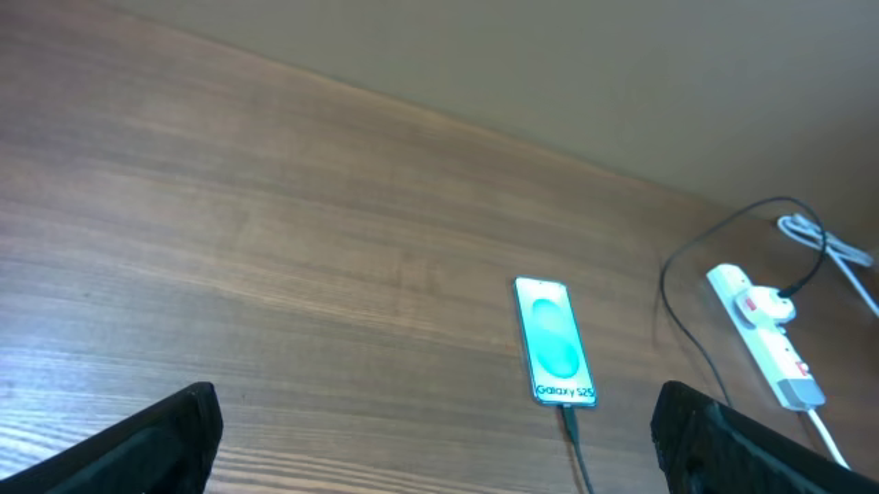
How far the fingers are from the phone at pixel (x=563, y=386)?
[A] 131.5 cm [B] 70.8 cm [C] 38.1 cm
Answer:
C
